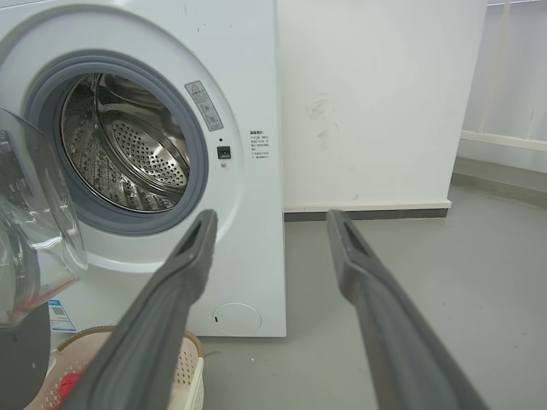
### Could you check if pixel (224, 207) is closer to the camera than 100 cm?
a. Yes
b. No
a.

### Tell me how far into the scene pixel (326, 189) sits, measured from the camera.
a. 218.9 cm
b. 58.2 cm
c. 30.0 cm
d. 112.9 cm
d.

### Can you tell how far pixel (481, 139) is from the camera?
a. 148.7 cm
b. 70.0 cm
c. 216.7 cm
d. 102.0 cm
a.

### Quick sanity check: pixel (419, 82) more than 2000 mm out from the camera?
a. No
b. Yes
a.

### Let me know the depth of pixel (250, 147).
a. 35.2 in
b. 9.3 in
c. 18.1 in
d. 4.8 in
c.

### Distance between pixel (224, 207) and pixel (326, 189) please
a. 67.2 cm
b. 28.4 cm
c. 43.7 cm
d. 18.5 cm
a.

